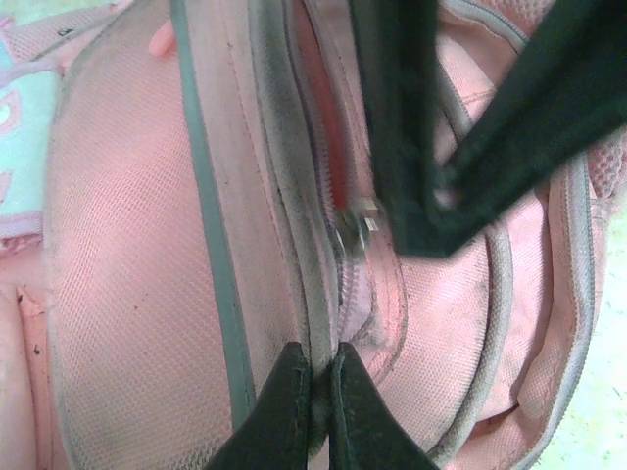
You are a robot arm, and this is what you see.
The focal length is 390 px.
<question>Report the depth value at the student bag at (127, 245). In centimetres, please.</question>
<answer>Roughly 14.3 cm.</answer>
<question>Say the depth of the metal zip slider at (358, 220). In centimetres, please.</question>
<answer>I'd say 12.0 cm.</answer>
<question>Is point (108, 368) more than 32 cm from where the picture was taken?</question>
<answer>Nope</answer>
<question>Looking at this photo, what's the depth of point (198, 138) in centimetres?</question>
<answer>Roughly 13.4 cm.</answer>
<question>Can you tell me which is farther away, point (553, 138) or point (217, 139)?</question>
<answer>I'd go with point (217, 139).</answer>
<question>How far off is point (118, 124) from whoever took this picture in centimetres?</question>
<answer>Close to 15.4 cm.</answer>
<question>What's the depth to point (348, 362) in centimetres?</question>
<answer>The depth is 8.4 cm.</answer>
